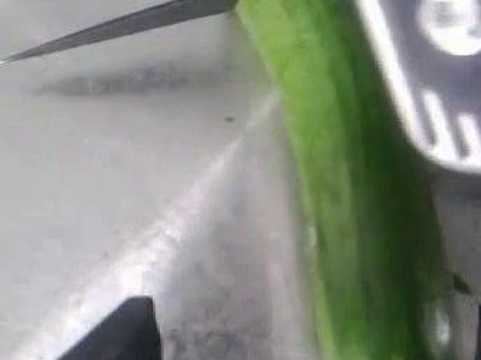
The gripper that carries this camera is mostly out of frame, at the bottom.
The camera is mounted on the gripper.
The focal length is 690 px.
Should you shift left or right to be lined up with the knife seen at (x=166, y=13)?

Going by the photo, left.

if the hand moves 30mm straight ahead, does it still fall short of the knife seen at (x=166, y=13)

Yes

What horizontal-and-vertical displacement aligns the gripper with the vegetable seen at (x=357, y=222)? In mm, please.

Shift 6mm right and 19mm up.

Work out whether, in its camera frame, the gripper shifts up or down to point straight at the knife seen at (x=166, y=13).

Up from the camera's view.

